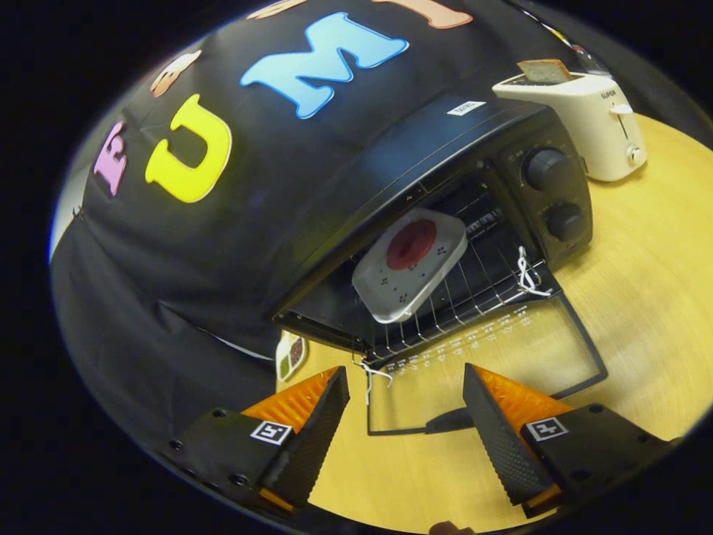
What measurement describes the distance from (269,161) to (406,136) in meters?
0.417

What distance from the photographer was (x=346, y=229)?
0.179 m

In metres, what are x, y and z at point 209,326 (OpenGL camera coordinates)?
(-0.585, -0.248, -0.767)

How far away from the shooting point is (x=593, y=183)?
0.191 meters

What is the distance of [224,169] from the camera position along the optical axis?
50.2 cm

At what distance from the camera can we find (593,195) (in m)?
0.187

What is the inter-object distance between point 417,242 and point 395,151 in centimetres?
13.2

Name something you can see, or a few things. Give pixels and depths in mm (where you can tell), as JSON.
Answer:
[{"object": "lowered glass door", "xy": [505, 357]}, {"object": "table", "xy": [668, 282]}, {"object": "food tray", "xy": [410, 264], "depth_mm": 279}, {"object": "white toaster", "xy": [587, 127]}, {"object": "booth wall", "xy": [186, 260]}, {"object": "toaster oven", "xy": [447, 193]}]

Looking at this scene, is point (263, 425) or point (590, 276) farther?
point (590, 276)

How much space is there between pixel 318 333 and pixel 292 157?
472mm

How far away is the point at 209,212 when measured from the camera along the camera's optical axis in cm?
56.1

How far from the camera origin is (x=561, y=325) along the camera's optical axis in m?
0.161

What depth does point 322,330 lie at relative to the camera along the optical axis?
27.3 cm

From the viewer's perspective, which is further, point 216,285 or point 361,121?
point 216,285

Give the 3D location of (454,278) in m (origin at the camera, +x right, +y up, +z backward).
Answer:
(0.119, -0.015, -0.277)

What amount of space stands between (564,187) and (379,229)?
13.9 cm

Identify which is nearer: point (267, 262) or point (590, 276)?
point (590, 276)

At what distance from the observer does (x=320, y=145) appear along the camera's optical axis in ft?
1.632
